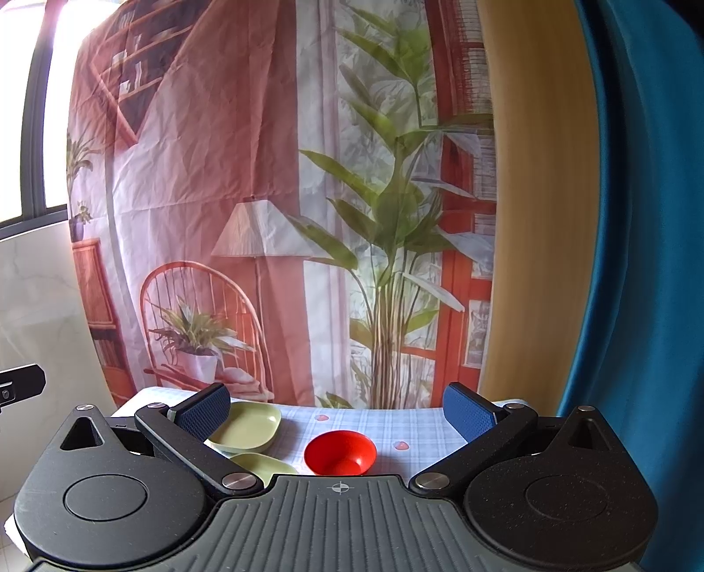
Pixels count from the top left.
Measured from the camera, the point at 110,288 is 86cm away.
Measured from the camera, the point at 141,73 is 62cm away.
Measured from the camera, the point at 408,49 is 49cm away.
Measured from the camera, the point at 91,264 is 85cm away.
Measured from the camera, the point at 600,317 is 55cm away.
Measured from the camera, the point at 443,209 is 59cm away.
